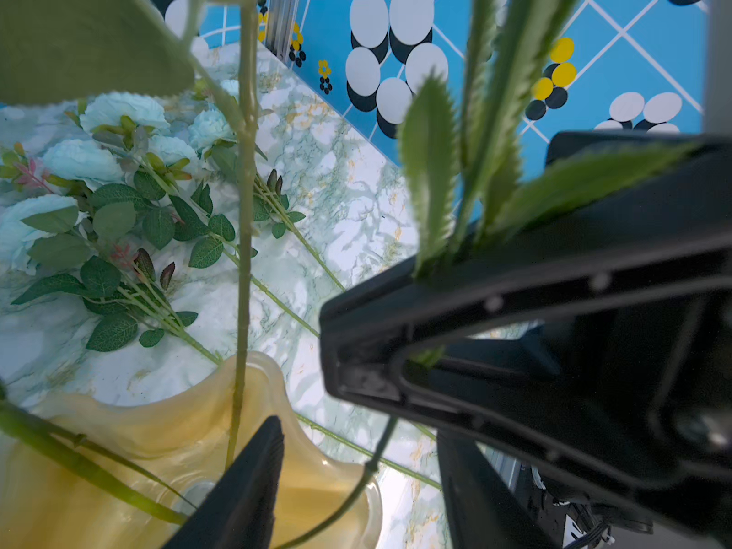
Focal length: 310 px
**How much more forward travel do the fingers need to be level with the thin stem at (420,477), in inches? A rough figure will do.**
6 inches.

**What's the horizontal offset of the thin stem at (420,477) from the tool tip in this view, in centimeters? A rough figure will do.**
Right: 8 centimeters.

